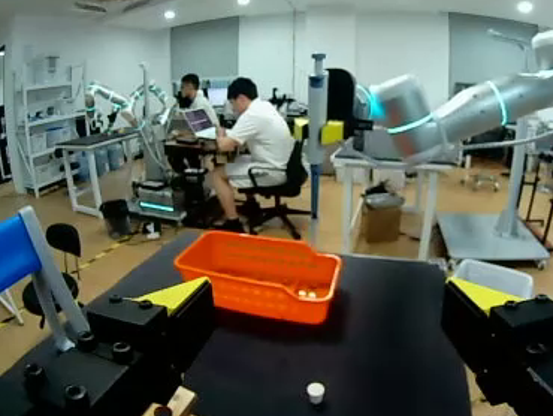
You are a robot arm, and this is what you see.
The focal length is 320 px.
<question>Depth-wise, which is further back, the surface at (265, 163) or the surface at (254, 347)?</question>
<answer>The surface at (265, 163).</answer>
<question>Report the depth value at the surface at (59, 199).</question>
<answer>3.38 metres.</answer>
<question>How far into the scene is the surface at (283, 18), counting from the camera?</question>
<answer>4.83 metres.</answer>
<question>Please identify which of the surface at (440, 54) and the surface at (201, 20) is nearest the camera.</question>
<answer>The surface at (440, 54).</answer>
